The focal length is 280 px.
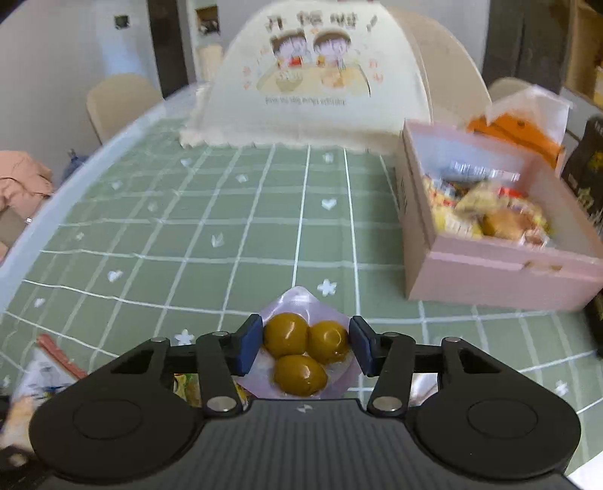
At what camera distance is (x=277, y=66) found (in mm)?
353

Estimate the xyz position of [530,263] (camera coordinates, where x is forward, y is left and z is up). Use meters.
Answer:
(0.149, -0.157, -0.006)

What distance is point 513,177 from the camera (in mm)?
289

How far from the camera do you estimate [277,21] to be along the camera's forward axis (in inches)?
13.23

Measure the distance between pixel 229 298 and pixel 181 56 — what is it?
3.965 m

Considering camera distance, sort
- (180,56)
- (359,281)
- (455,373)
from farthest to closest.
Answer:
1. (180,56)
2. (359,281)
3. (455,373)

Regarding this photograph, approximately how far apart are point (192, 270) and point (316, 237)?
0.111 metres

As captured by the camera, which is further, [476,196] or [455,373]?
[476,196]

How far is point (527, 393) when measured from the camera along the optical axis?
47 mm

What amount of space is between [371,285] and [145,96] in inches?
47.92

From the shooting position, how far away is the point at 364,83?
0.331 meters

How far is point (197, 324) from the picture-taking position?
18.8cm

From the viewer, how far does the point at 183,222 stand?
0.268 m

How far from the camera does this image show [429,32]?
0.420 m

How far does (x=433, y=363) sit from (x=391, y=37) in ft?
1.399

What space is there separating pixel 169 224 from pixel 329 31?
0.357m

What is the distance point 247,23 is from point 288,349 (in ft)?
1.623

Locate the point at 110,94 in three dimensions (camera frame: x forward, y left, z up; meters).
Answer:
(0.751, 0.751, 0.622)

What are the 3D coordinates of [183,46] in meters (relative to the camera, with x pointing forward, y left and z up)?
(2.678, 1.612, 2.750)

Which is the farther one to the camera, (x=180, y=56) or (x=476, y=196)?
(x=180, y=56)

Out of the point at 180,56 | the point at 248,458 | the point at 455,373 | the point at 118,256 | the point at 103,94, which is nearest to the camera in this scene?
the point at 248,458

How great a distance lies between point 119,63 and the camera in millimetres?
1759

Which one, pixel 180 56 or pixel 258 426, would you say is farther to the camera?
pixel 180 56
